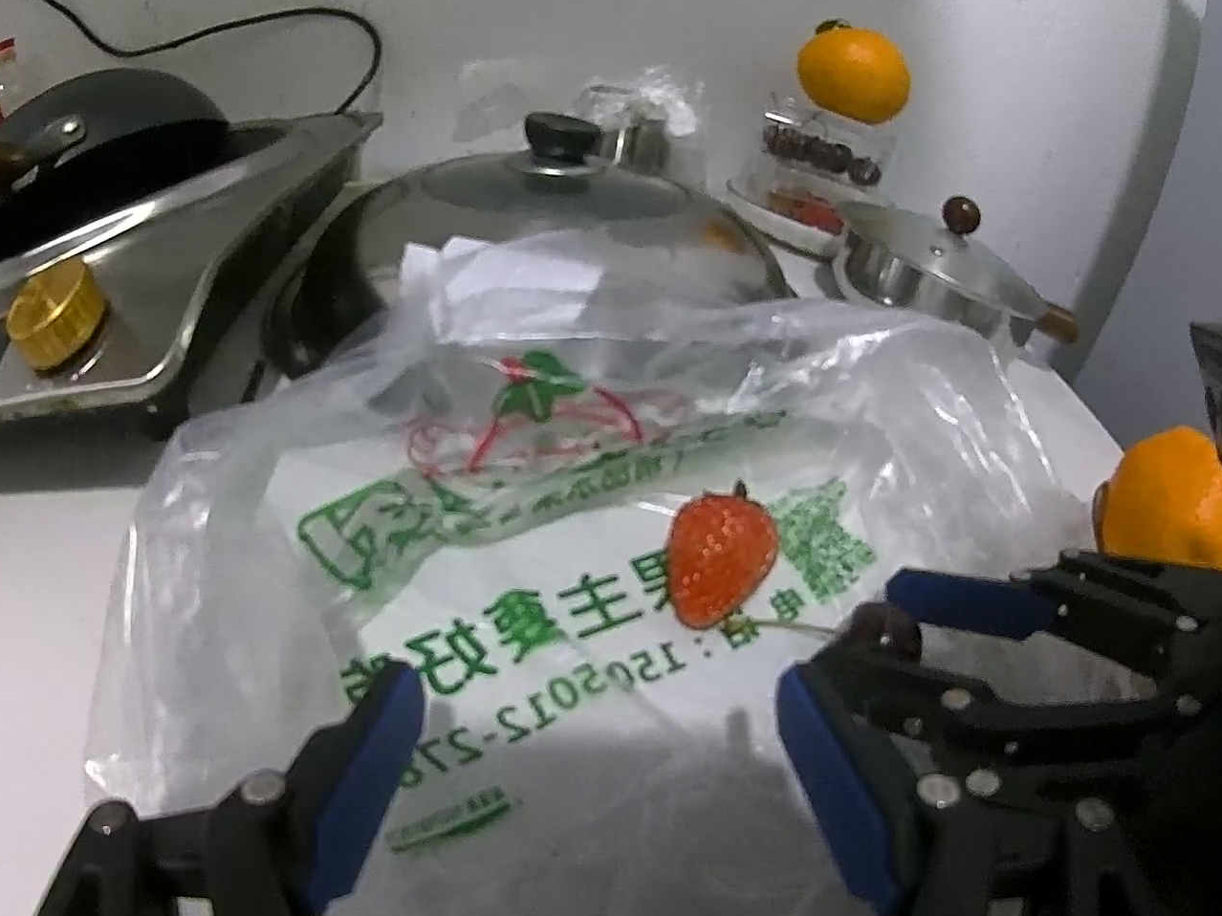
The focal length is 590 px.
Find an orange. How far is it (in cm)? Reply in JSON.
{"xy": [850, 70], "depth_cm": 32.3}
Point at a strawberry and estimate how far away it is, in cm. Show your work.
Pixel: (723, 540)
Opposite edges: (669, 595), (764, 508)
Apparent size = sqrt((764 - 669)**2 + (595 - 508)**2) = 129 px
Real size ~ 4.0 cm
Depth = focal length * real size / apparent size = 590 * 4.0 / 129 = 18.3 cm
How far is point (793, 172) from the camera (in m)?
0.414
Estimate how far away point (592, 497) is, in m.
0.213
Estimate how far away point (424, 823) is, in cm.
13.0
